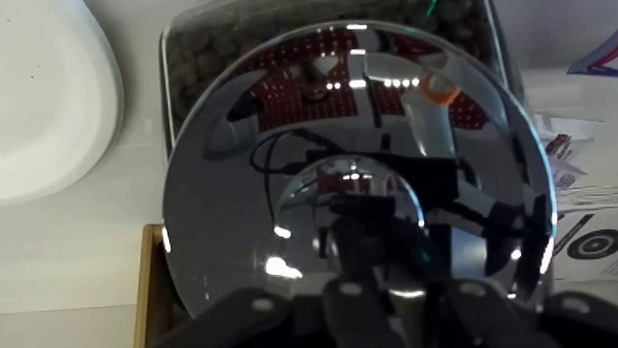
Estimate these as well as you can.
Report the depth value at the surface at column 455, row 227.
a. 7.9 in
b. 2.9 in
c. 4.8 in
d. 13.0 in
a. 7.9 in
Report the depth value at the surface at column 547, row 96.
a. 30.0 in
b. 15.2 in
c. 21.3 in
b. 15.2 in
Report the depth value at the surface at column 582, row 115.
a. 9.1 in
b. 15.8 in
b. 15.8 in
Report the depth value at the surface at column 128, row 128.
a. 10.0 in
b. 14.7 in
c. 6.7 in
b. 14.7 in
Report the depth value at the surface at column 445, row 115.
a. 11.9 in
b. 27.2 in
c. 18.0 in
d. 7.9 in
d. 7.9 in
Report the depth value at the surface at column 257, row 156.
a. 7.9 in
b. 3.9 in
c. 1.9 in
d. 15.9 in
a. 7.9 in
